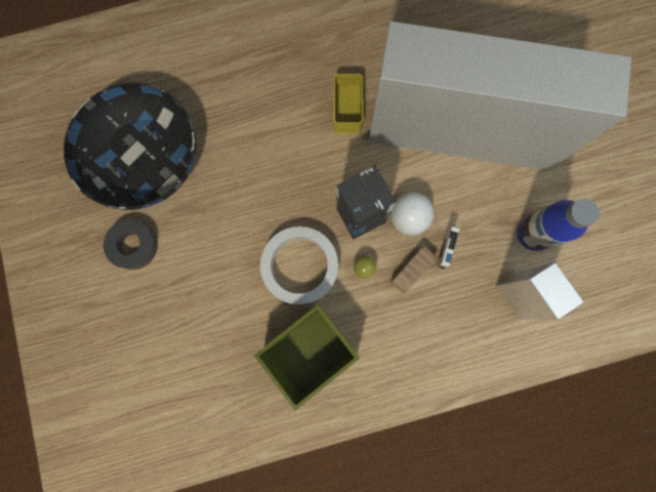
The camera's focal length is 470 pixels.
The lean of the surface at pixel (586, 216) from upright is 90°.
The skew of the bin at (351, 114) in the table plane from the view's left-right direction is 90°.
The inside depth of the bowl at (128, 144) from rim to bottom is 0.044 m.
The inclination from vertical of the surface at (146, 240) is 89°.
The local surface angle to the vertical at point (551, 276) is 90°.
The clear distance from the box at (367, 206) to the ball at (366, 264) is 0.027 m.
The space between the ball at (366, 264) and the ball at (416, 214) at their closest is 0.050 m.
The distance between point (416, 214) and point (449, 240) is 0.057 m.
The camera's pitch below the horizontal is 81°.
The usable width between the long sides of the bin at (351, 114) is 0.036 m.
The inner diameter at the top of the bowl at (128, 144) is 0.172 m.
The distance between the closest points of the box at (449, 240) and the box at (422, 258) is 0.005 m.
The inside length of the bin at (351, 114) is 0.069 m.
